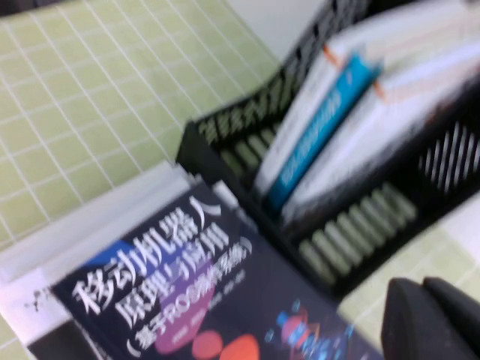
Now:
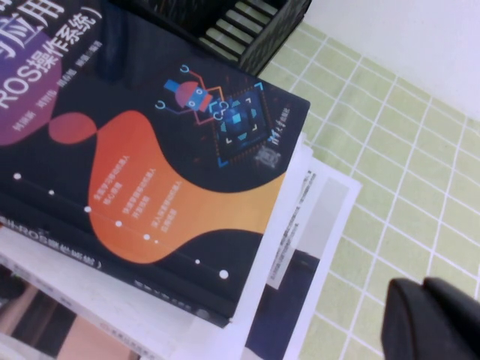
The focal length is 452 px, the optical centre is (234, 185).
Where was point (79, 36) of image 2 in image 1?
[232, 264]
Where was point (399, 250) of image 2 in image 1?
out of view
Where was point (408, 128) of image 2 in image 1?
out of view
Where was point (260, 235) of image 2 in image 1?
out of view
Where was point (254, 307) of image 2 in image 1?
out of view
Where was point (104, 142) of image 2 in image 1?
out of view
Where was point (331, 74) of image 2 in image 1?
hidden
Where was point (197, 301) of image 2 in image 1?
out of view
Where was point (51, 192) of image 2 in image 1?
out of view
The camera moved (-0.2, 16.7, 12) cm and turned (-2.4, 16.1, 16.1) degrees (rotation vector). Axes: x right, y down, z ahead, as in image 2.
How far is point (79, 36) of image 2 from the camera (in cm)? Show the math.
In image 1: (232, 264)
Lens distortion: small
With the camera's turn undone = (232, 264) rotated by (2.4, -16.1, -16.1) degrees = (124, 263)
Parallax in y = 263 - 36 = 227 px
Pixels from centre = 263 - 185 = 78 px
Depth = (focal length * move down - pixels from centre * move ahead) / parallax = (452 * 16.7 - 78 * 12) / 227 = (7548.4 - 936) / 227 = 6612.4 / 227 = 29.1 cm
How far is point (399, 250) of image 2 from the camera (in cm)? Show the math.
In image 1: out of view, so can't triangulate
Depth by eye: about 40.2 cm
